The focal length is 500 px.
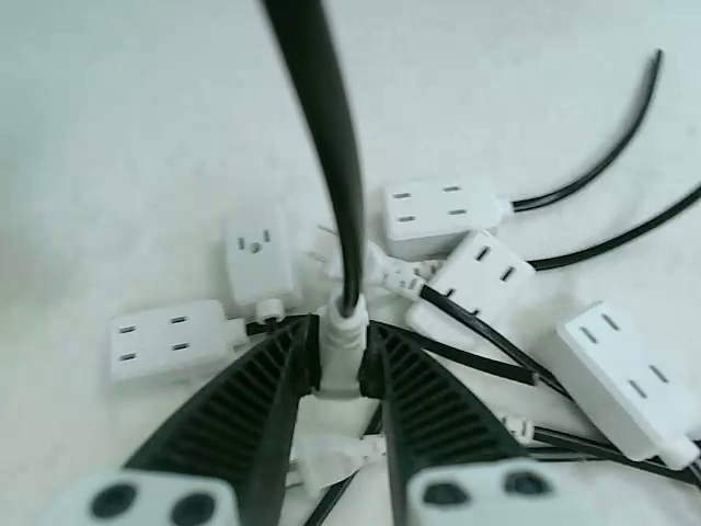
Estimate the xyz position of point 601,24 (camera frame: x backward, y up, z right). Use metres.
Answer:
(-0.268, 0.124, 0.138)

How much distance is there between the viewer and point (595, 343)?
176 mm

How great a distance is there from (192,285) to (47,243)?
9.6cm

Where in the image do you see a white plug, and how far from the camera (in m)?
(341, 353), 0.124 m

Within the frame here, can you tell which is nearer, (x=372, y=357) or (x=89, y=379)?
(x=372, y=357)

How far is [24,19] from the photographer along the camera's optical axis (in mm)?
373

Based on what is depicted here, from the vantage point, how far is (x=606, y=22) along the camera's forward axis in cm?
26.8

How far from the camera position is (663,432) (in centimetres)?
16.0

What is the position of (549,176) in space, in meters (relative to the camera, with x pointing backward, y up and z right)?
(-0.234, 0.037, 0.096)

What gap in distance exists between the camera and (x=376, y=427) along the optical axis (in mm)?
194

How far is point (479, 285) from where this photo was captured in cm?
19.6

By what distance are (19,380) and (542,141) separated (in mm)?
277

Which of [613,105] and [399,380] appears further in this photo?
[613,105]

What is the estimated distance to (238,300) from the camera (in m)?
0.212

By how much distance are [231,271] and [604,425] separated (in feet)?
0.510

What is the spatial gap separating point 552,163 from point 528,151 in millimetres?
13

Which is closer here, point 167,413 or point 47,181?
point 167,413

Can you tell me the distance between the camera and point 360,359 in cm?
12.6
